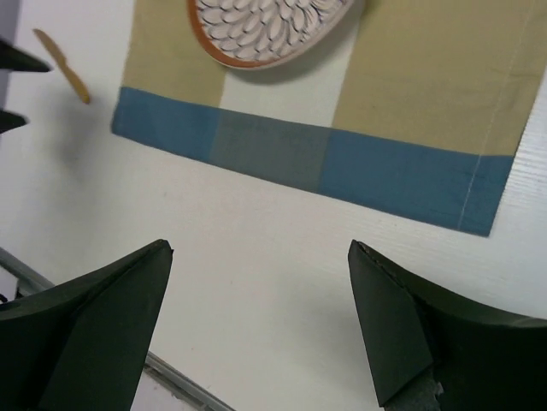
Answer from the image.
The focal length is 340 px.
In terms of distance to the camera, between point (x=267, y=56) and point (x=164, y=141) the larger belongs to point (x=164, y=141).
The straight-line distance between point (x=443, y=192) and point (x=497, y=239) is 5.3 cm.
Point (x=393, y=110) appears at a camera distance of 29.2 cm.
